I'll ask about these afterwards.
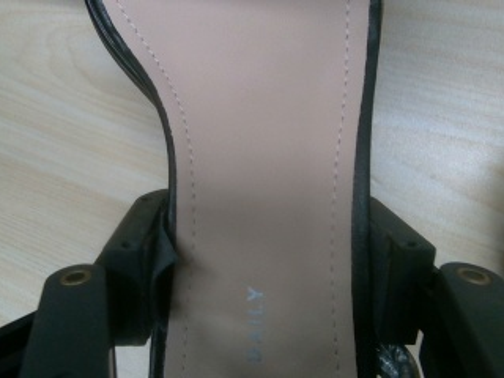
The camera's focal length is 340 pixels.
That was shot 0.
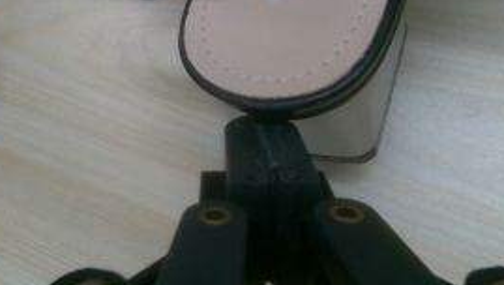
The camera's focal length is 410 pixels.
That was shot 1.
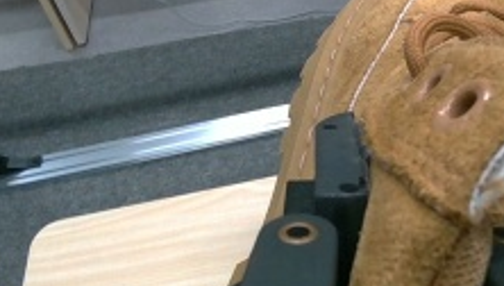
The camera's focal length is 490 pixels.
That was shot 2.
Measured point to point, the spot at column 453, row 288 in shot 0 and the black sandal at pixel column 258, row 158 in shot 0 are 44 millimetres apart.
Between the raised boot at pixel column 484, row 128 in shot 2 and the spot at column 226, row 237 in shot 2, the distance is 418 millimetres.
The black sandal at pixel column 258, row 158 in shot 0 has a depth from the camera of 77 millimetres.
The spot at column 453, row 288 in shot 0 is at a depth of 64 millimetres.
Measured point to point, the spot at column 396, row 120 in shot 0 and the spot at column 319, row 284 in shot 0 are 94 millimetres apart.
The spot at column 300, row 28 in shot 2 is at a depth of 1642 millimetres.
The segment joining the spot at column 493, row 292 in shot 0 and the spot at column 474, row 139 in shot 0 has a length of 95 millimetres.
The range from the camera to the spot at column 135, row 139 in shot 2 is 1416 millimetres.
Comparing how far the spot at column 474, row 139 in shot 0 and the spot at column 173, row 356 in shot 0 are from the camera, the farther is the spot at column 474, row 139 in shot 0.
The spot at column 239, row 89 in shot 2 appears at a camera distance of 1493 millimetres.
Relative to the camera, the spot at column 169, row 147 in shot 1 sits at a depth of 167 millimetres.
